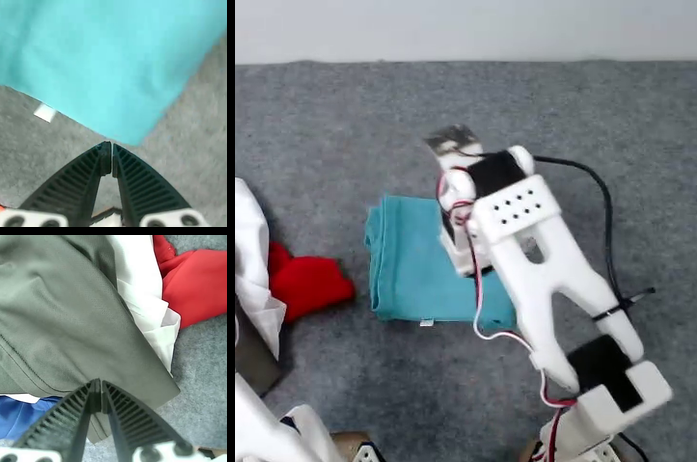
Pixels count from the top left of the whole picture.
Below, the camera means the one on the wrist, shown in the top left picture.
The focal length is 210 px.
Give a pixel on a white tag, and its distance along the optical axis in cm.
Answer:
(44, 112), 21.8 cm

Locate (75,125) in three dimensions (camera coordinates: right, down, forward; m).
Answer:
(-0.039, 0.012, 0.222)

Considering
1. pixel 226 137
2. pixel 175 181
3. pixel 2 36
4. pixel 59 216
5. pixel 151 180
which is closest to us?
pixel 59 216

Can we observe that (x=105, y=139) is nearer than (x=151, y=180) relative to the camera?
No

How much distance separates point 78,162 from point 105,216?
0.635 feet

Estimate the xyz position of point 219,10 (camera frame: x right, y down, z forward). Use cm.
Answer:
(8.7, -8.5, 17.0)

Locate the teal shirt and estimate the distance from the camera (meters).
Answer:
(102, 62), 0.194 meters

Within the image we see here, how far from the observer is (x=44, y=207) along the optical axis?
0.268 ft

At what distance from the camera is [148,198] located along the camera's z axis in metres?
0.087

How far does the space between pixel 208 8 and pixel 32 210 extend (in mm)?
185

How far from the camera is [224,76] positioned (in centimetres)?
19.1

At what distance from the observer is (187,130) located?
8.52 inches

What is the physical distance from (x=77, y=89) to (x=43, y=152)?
8.5 centimetres

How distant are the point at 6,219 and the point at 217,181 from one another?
0.235 meters

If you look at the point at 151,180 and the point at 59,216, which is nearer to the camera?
the point at 59,216

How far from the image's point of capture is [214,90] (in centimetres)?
19.7

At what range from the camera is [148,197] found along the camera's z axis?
0.088 m

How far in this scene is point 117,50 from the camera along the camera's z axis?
0.618ft

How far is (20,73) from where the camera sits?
203 millimetres
